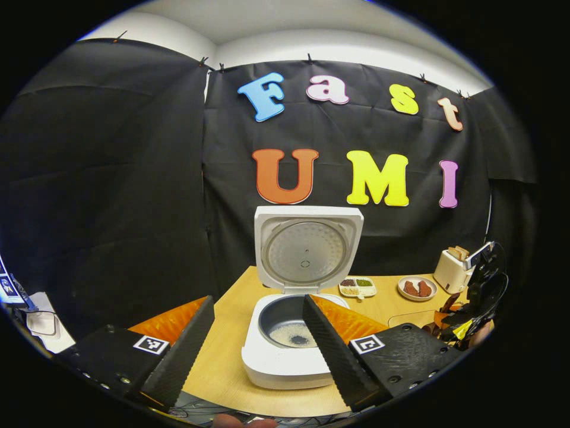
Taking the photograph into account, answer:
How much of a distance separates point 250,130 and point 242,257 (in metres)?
0.724

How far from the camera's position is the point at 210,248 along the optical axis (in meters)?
0.910

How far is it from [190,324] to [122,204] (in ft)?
2.167

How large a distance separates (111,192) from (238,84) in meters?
0.879

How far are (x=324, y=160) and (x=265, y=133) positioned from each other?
31.9 cm

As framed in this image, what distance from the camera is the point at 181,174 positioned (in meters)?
0.729

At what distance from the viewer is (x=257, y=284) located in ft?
2.214

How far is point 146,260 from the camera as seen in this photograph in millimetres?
576

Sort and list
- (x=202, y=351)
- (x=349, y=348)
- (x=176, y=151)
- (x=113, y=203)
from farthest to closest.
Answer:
1. (x=176, y=151)
2. (x=113, y=203)
3. (x=202, y=351)
4. (x=349, y=348)

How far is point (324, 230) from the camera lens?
0.374m

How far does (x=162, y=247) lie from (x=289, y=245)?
57.5 centimetres

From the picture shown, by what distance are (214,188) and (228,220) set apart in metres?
0.190

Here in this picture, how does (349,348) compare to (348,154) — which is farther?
(348,154)

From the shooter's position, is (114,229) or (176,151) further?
(176,151)

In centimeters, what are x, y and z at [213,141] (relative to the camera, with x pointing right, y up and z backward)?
(-35.1, 41.6, -84.2)

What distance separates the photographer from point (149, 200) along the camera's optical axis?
591mm

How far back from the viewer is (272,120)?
2.713 ft

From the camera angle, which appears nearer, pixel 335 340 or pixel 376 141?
pixel 335 340

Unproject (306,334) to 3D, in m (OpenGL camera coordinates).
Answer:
(0.060, -0.325, -0.365)

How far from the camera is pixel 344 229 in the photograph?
37.1 cm

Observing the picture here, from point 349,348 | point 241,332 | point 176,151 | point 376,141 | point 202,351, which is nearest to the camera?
point 349,348

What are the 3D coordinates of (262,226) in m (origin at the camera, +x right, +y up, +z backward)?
(-0.043, -0.027, -0.362)

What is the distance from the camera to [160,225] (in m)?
0.642
